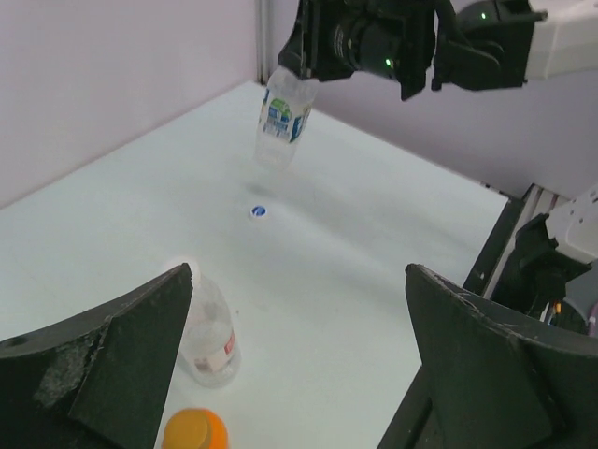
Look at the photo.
jaw tips to the label at (215, 362) forward along the approach axis ... 0.058 m
the orange bottle at (193, 427) horizontal side vs hand ... left
distance from camera to the orange bottle at (193, 427) ... 0.321 m
